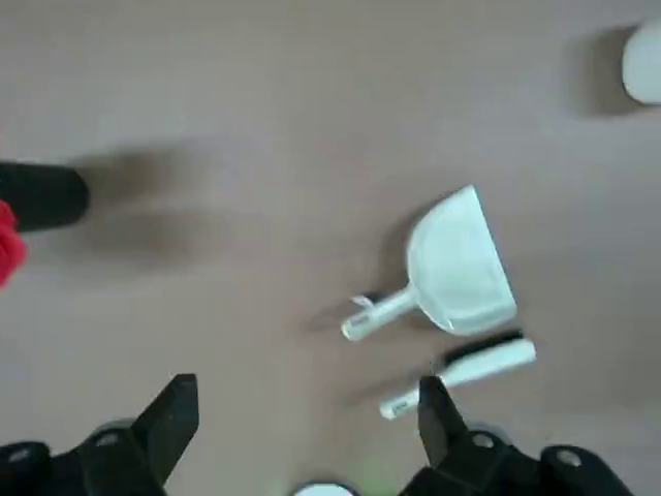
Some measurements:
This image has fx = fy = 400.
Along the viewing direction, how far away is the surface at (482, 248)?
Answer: 67.4 cm
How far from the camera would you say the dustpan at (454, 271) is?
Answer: 67.8 cm
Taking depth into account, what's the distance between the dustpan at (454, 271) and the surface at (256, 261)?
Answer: 33.3 cm
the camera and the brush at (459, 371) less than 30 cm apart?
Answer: no
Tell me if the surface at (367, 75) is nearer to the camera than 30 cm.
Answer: no
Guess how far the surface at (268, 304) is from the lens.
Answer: 67.5 cm
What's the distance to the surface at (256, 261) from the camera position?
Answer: 66.2 cm
